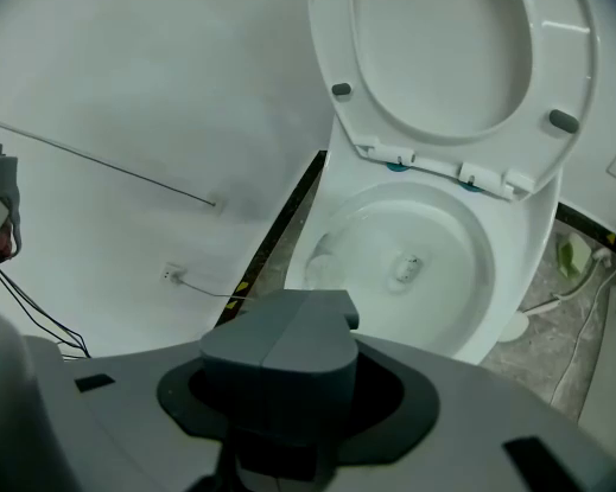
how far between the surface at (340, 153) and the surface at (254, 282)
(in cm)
77.8 centimetres
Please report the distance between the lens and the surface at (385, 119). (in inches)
10.1 inches
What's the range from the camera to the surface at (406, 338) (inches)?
11.9 inches
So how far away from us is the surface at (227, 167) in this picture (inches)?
25.4 inches
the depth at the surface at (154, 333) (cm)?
60.3 centimetres
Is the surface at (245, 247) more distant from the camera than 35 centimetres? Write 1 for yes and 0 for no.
1
